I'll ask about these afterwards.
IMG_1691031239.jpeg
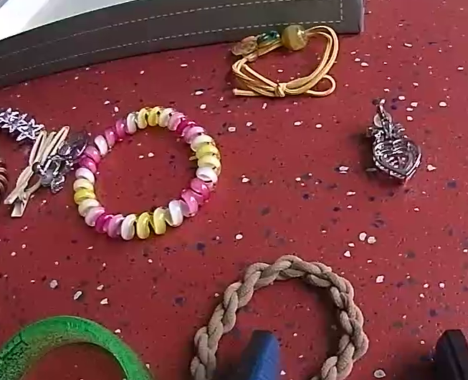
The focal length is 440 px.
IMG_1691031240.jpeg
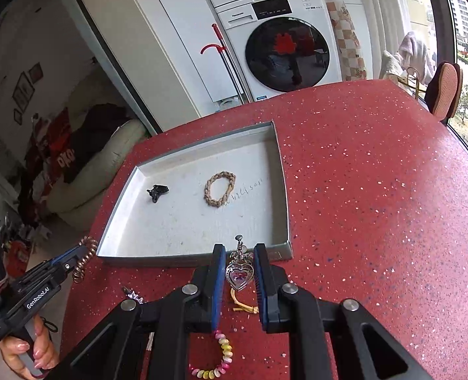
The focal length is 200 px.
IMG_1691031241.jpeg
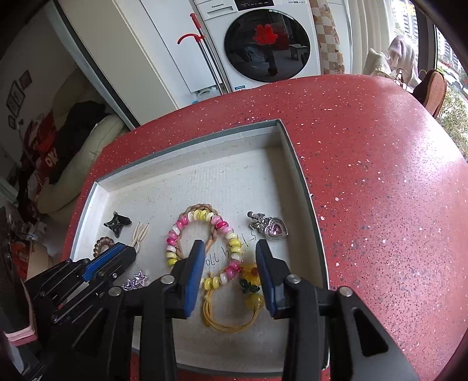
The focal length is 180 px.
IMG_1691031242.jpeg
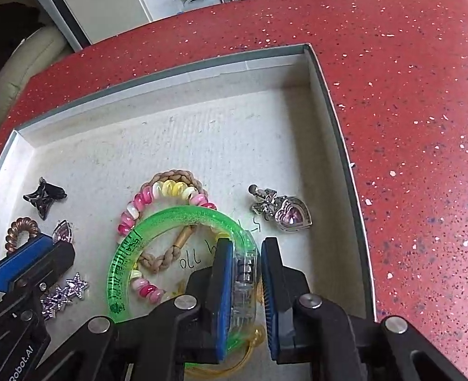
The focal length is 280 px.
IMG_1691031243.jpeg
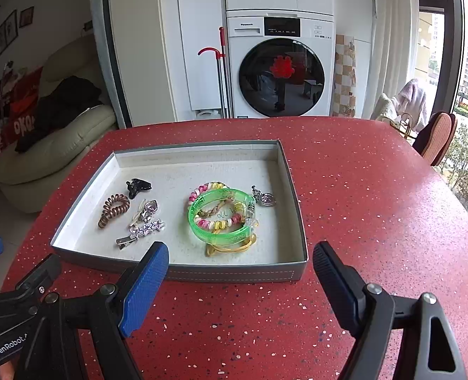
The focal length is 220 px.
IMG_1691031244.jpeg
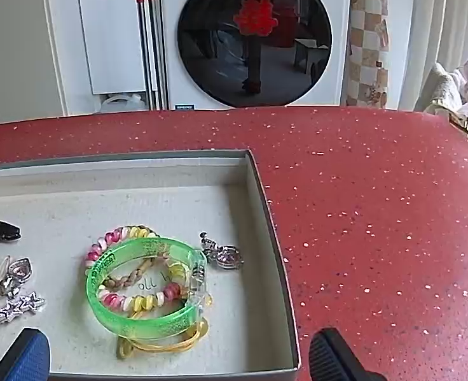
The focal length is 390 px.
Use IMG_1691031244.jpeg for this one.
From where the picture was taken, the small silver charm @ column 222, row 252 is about 26.8 centimeters away.
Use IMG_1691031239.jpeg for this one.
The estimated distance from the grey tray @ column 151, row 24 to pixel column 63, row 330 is 16.8 centimeters.
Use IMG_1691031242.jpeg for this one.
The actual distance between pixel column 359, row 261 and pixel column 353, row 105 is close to 11.6 centimeters.
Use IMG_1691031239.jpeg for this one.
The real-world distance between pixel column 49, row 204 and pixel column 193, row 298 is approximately 9.1 centimeters.
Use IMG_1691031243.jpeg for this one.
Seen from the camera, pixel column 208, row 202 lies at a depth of 25.5 centimeters.
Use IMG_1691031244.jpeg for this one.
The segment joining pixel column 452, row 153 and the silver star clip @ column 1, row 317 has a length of 50.0 centimeters.
